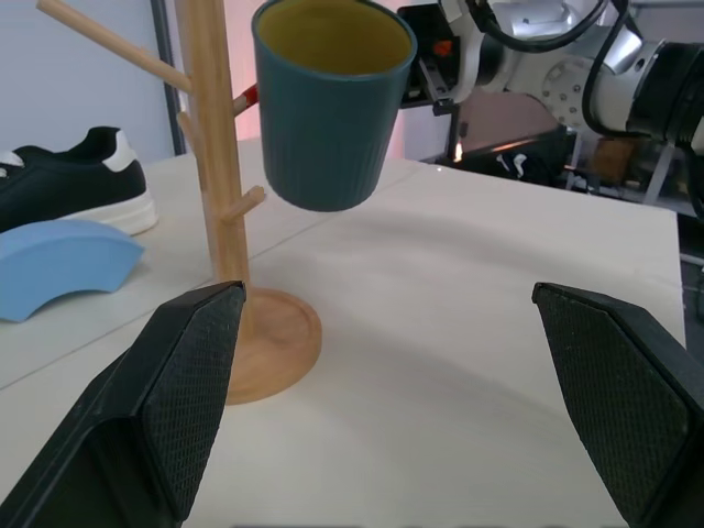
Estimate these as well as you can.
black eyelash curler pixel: Not in view
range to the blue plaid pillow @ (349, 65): Not found
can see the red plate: NO
mug visible: YES
measured depth of the spot at pixel (650, 460): 63 mm
tree pixel: (210, 132)
the spot at pixel (205, 331) camera range: 79 mm
